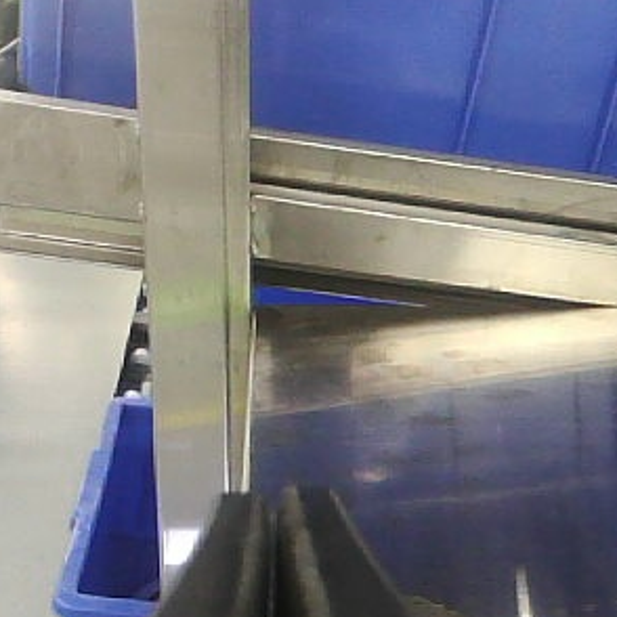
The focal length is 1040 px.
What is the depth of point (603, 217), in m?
0.679
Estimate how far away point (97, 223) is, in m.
0.678
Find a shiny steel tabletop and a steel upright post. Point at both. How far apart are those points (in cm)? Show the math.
Shiny steel tabletop: at (569, 454), depth ≈ 47.9 cm
Steel upright post: at (192, 158), depth ≈ 60.2 cm
Difference in the image plane ≈ 23.9 cm
Depth difference = 60.2 - 47.9 = 12.3 cm
Total distance = √(difference in the image plane² + depth difference²) = √(23.9² + 12.3²) = 26.9 cm
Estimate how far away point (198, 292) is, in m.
0.631
